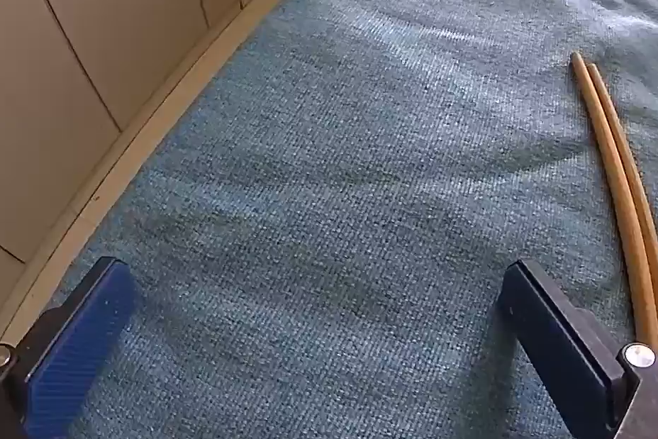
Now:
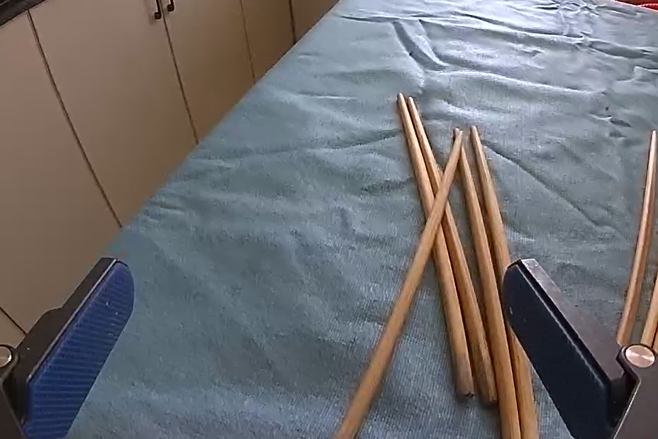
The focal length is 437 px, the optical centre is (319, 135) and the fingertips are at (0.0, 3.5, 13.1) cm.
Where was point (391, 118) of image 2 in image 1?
[566, 105]
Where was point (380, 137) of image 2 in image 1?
[557, 155]
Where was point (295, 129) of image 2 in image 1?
[393, 115]
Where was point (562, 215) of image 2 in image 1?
out of view
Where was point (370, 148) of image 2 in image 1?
[543, 184]
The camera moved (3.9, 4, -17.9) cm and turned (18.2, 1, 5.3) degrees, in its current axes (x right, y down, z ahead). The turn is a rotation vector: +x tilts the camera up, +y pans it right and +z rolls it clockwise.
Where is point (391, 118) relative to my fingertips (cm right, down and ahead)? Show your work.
Match in image 1: (566, 105)
Lens distortion: too large to triangulate
Depth by eye ≈ 32.4 cm
Right of the camera = (x - centre x) · depth / focal length = (391 - 319) · 32.4 / 437 = 5.3 cm
Down from the camera = (y - centre y) · depth / focal length = (118 - 135) · 32.4 / 437 = -1.3 cm
Offset = (right, down, depth) - fingertips = (5.3, -1.3, 32.4) - (0.0, 3.5, 13.1) = (5.3, -4.8, 19.3) cm
Is that point where the fingertips would close? no
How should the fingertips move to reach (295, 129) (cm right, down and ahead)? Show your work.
Match in image 1: (393, 115)
Lens distortion: small
Corrected for the turn = (393, 115) rotated by (-18.2, -1, -5.3) degrees = (392, 250)
Shift in y = 250 - 129 = 121 px
Pixels from centre = 250 - 135 = 115 px
Depth = (focal length · move down - pixels from centre · move ahead) / shift = (437 · 4 - 115 · (-17.9)) / 121 = (1748 - (-2058.5)) / 121 = 3806.5 / 121 = 31.5 cm
Right of the camera = (x - centre x) · depth / focal length = (295 - 319) · 31.5 / 437 = -1.7 cm
Down from the camera = (y - centre y) · depth / focal length = (129 - 135) · 31.5 / 437 = -0.4 cm
Offset = (right, down, depth) - fingertips = (-1.7, -0.4, 31.5) - (0.0, 3.5, 13.1) = (-1.7, -3.9, 18.4) cm
Is that point where the fingertips would close? no
